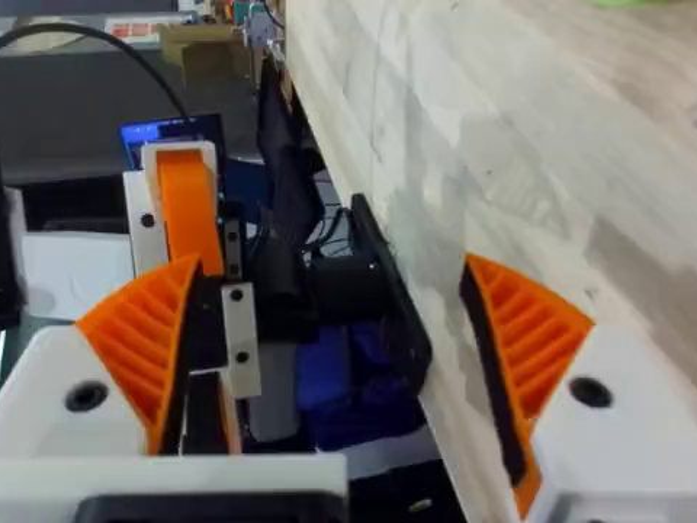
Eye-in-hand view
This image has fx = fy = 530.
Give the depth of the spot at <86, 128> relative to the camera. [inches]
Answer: 117 in
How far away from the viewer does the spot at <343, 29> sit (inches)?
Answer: 20 in
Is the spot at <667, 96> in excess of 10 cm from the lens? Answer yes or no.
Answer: Yes
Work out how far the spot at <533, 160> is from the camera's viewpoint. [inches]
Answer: 10 in
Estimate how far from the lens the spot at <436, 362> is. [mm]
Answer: 397 mm
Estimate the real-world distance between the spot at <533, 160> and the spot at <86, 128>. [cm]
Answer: 322 cm
